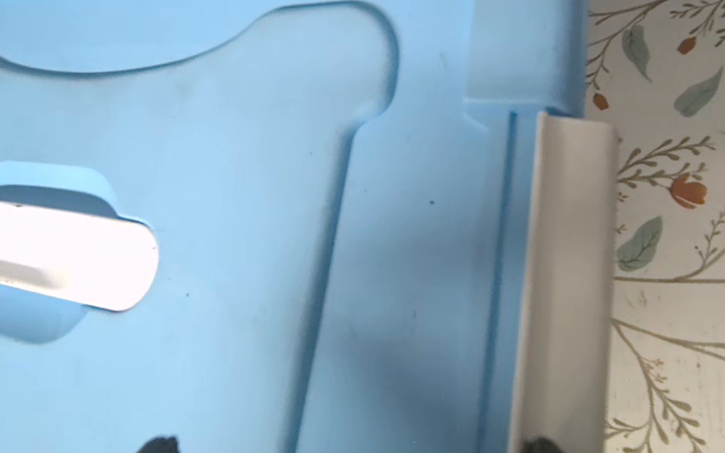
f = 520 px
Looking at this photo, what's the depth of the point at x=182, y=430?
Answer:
131 millimeters.
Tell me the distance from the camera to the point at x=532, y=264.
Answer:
108 millimeters.
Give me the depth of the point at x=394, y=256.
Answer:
121 millimeters.
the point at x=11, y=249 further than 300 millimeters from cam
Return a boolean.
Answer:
False
